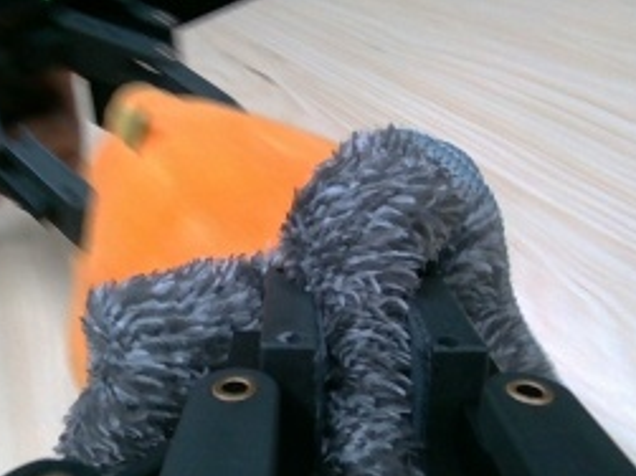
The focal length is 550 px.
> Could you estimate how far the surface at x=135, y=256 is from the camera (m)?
The depth of the surface at x=135, y=256 is 0.126 metres.
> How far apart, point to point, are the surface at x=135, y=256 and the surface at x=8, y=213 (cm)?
In the real scene, the surface at x=135, y=256 and the surface at x=8, y=213 are separated by 28.3 centimetres, point to point.
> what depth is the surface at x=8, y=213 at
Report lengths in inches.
The range from the camera to the surface at x=8, y=213 is 14.0 inches.
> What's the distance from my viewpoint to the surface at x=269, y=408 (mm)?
From the viewpoint of this photo, the surface at x=269, y=408 is 63 millimetres away.
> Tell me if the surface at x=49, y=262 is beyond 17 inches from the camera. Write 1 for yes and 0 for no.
0
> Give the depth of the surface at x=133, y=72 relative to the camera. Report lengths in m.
The surface at x=133, y=72 appears at a camera distance of 0.209 metres.
